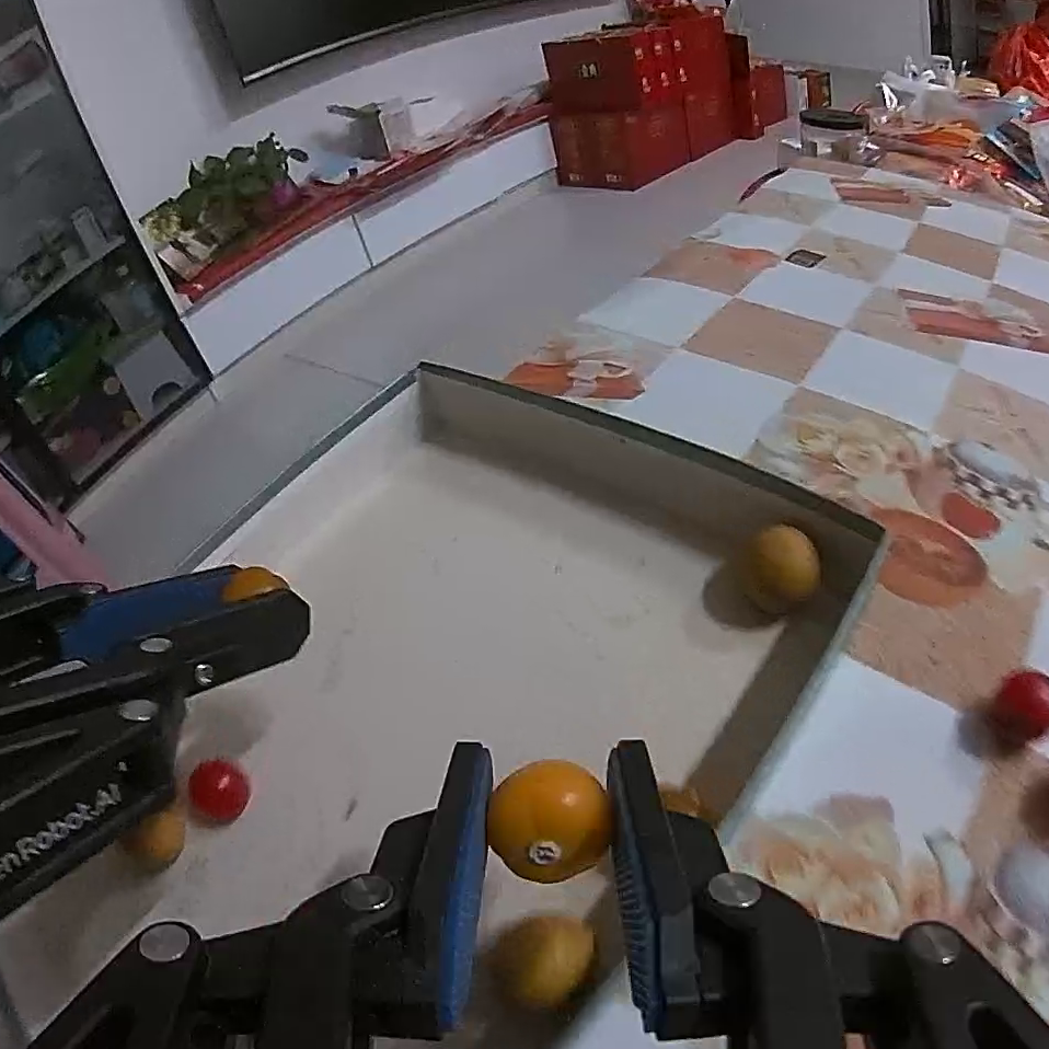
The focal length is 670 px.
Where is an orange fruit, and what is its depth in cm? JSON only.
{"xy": [552, 823], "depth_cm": 10.3}
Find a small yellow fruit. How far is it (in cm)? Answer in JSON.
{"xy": [540, 957], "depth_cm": 13.3}
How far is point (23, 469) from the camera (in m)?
1.19
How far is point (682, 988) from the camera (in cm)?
6.6
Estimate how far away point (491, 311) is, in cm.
149.1
